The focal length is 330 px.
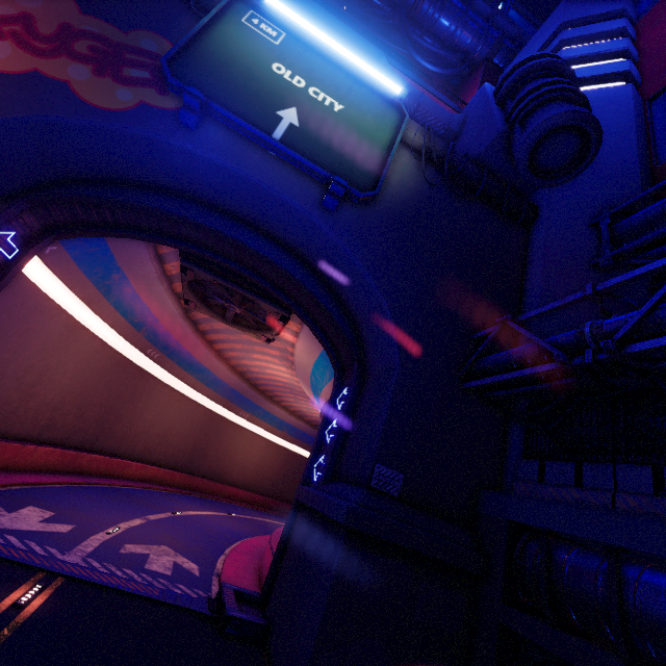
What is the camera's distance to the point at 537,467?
9070mm

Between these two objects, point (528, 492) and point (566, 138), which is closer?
point (528, 492)

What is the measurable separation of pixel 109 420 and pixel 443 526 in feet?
77.1

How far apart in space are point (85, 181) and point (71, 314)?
8.63 metres

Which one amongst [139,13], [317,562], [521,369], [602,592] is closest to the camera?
[602,592]

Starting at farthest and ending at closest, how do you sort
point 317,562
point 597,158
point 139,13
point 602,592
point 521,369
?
point 597,158
point 139,13
point 521,369
point 317,562
point 602,592

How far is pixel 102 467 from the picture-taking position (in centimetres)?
2320

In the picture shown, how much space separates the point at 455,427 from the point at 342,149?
33.6 feet

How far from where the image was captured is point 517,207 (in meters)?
15.1

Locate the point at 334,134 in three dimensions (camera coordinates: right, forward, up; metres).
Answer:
(0.06, 11.84, 7.05)

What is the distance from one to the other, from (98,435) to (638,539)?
90.4 ft

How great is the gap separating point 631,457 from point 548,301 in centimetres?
623

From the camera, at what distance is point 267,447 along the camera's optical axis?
43.1 meters

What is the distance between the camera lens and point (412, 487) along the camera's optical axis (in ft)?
31.5

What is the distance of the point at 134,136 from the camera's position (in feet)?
33.0

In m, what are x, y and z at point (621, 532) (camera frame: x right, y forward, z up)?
(5.81, 6.70, -4.01)

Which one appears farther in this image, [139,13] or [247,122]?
[139,13]

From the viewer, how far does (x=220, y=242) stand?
13.8m

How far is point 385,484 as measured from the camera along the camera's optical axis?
30.7 feet

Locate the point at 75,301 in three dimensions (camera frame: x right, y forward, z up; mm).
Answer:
(-13390, 17312, 1650)

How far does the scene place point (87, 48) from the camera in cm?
1006

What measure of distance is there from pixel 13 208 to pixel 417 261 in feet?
43.8

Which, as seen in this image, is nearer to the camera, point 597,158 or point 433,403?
point 433,403
